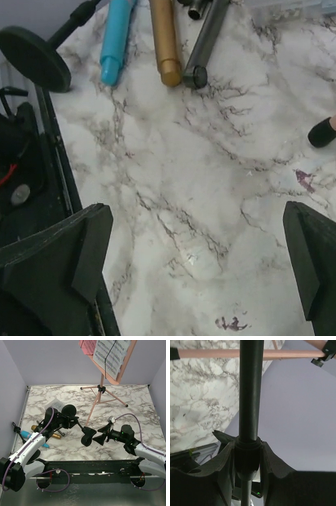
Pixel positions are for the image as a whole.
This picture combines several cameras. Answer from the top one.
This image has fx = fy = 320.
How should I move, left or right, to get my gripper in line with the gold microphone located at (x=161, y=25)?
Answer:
Left
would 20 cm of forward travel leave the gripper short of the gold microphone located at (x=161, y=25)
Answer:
Yes
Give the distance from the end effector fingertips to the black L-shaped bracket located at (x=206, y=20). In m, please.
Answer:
0.336 m
